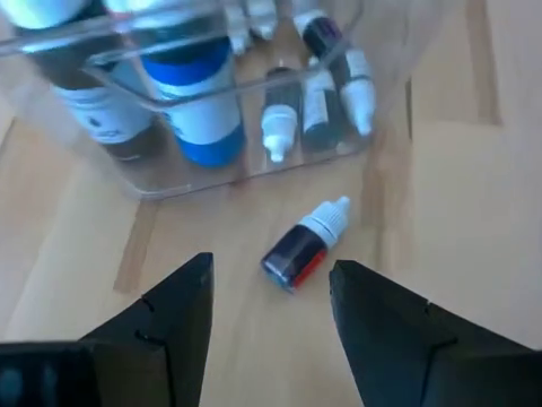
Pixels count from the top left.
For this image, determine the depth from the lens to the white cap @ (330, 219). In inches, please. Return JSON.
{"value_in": 6.6}
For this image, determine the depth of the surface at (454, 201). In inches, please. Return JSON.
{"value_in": 7.5}
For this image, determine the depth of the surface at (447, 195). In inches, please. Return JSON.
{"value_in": 7.6}
